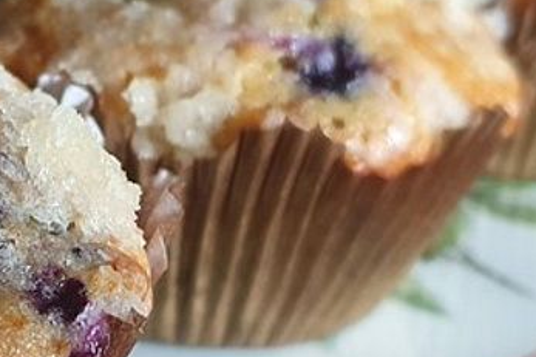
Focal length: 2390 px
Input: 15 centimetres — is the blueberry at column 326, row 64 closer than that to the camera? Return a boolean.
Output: False
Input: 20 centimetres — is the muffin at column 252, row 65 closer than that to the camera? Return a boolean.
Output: False
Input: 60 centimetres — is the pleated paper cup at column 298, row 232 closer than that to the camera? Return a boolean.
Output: True
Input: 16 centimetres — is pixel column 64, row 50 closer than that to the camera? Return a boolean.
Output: False
